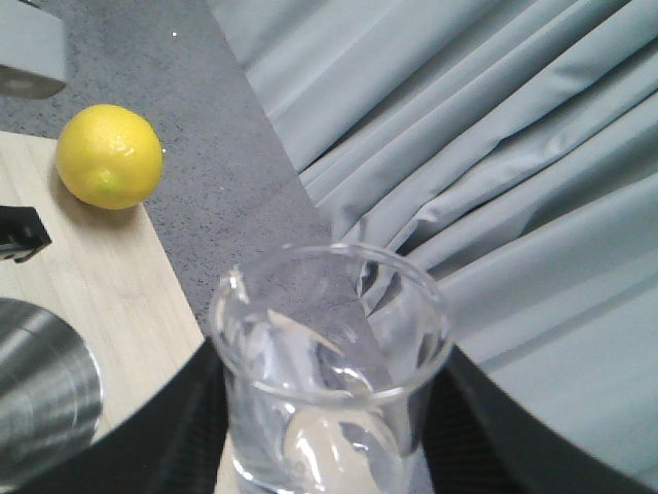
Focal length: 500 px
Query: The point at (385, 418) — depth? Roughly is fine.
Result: roughly 0.10 meters
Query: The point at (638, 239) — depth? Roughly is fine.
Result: roughly 0.55 meters
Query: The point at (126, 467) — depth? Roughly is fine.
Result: roughly 0.07 meters
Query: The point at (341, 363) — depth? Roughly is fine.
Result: roughly 0.13 meters
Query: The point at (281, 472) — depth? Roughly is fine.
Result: roughly 0.11 meters
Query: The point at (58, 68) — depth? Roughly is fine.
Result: roughly 0.15 meters
